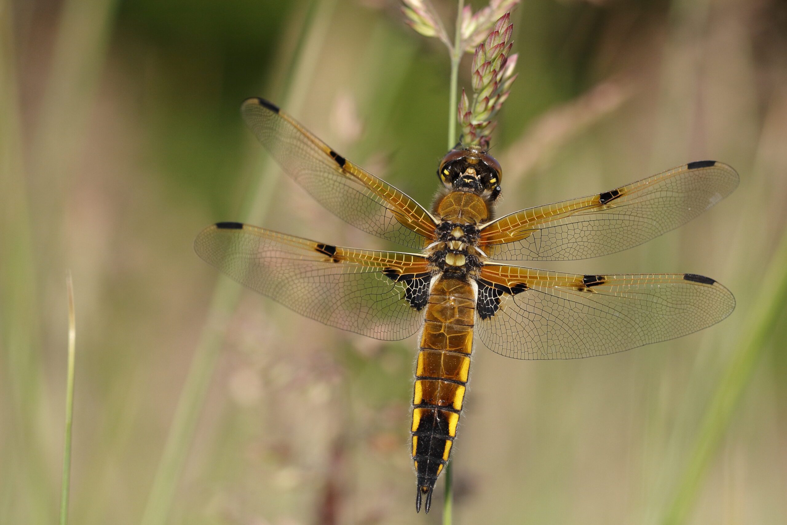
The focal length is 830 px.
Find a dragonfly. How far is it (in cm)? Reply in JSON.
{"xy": [470, 267], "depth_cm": 11.3}
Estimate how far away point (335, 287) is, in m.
0.113
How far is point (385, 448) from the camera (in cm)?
11.5
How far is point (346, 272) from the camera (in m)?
0.113
